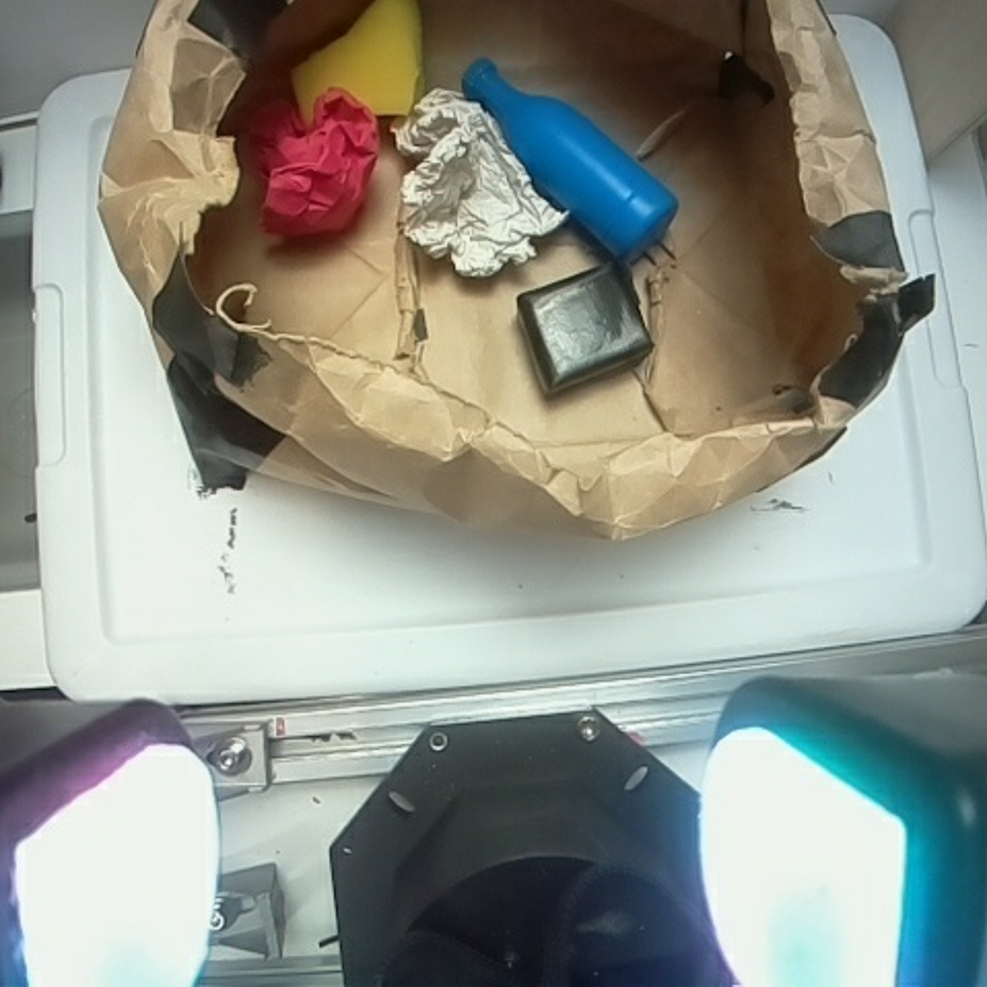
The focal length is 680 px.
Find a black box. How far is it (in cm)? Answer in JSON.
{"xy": [584, 326], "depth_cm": 27.9}
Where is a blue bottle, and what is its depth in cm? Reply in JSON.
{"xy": [567, 157], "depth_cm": 27.8}
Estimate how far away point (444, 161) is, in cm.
25.7
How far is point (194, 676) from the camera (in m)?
0.29
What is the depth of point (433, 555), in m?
0.29
